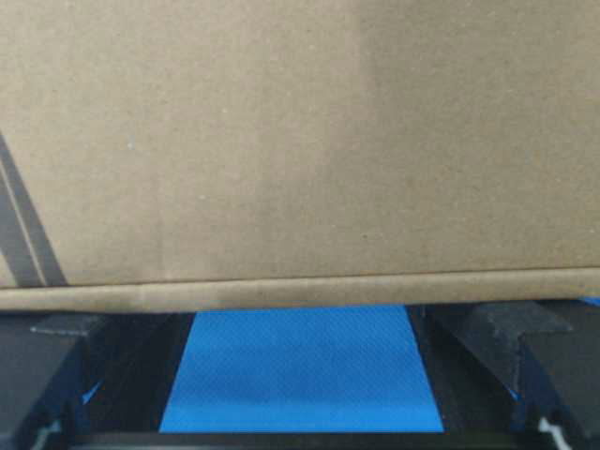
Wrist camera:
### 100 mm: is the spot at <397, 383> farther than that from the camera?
Yes

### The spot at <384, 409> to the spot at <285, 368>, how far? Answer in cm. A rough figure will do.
4 cm

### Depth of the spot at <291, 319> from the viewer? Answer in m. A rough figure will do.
0.20 m

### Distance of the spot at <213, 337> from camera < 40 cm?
Yes

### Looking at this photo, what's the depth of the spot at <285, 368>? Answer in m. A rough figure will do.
0.20 m

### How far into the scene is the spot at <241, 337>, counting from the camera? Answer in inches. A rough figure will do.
8 in

